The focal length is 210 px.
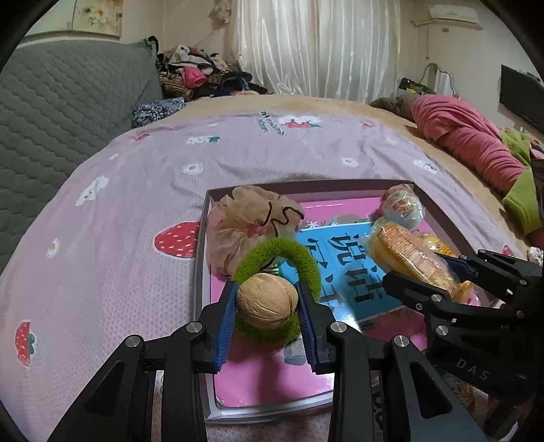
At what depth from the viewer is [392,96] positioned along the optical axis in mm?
2138

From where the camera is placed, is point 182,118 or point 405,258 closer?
point 405,258

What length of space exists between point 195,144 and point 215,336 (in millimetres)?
424

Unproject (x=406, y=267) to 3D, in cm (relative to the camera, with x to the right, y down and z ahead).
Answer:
(9.6, 2.4, 12.2)

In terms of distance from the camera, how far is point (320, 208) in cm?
25.9

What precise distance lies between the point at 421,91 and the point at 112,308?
3.47 metres

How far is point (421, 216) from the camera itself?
0.19m

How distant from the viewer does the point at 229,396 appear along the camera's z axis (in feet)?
0.36

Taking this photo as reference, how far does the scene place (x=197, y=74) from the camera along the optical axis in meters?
1.13

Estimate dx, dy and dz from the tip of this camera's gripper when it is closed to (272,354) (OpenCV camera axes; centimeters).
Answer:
(0.3, 5.5, 0.7)

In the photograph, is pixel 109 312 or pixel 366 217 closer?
pixel 109 312

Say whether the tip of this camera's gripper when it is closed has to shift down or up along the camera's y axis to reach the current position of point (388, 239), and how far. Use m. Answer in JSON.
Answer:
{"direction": "up", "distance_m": 0.030}

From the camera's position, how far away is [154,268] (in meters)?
0.19

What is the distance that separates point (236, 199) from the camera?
0.20m

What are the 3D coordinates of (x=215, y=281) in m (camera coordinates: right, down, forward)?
(-0.047, 0.043, 0.180)

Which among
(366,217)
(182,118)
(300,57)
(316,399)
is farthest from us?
(300,57)

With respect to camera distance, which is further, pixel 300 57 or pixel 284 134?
pixel 300 57

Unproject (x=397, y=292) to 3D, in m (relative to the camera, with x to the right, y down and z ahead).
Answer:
(0.091, 0.042, 0.124)

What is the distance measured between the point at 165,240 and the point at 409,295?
0.24 meters

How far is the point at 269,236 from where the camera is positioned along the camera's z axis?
0.18 metres

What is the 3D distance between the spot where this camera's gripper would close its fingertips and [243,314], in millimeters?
30

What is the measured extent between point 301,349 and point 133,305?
0.500ft

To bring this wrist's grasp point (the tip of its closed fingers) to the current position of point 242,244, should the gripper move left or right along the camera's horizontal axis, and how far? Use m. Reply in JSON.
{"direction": "left", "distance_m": 0.022}

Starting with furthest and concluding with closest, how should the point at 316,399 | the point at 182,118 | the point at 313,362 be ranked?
the point at 182,118, the point at 316,399, the point at 313,362

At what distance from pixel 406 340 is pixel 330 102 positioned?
1298 mm

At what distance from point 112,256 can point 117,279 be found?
0.123 ft

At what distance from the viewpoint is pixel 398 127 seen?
2.352ft
